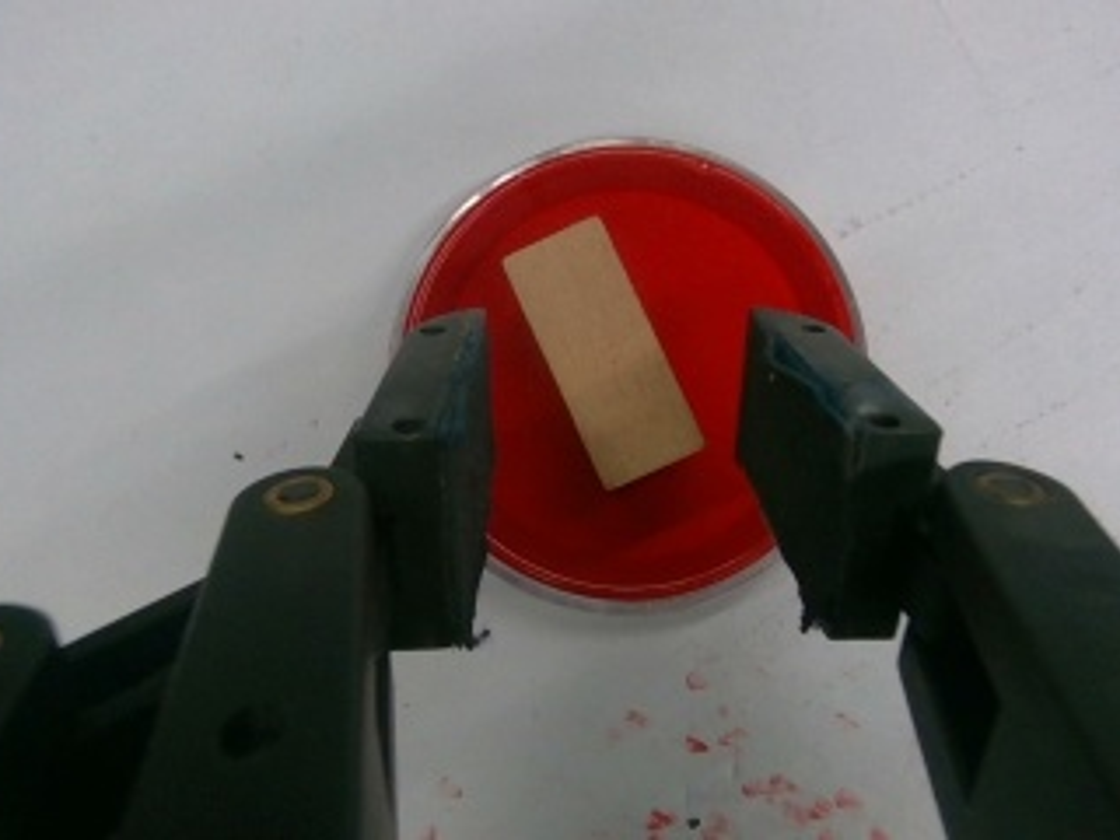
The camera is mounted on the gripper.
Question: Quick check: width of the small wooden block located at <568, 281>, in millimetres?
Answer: I'd put it at 16mm.

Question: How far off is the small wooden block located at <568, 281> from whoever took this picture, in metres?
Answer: Around 0.114m.

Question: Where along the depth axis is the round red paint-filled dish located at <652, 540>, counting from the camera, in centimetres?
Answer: 12.7cm or so.

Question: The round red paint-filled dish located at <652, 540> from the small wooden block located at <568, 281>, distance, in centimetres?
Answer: I'd say 4.5cm.

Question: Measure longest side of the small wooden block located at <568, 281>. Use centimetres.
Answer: Estimated 3.9cm.

